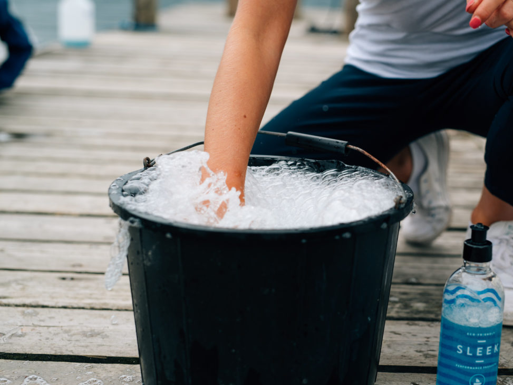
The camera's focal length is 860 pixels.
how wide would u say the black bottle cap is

Just about 3 cm.

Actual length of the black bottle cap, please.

4 cm or so.

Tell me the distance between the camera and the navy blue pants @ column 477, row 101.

About 125 cm from the camera.

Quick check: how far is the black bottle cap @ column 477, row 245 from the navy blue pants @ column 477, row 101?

roughly 34 cm

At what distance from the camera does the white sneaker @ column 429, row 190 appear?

Around 149 cm.

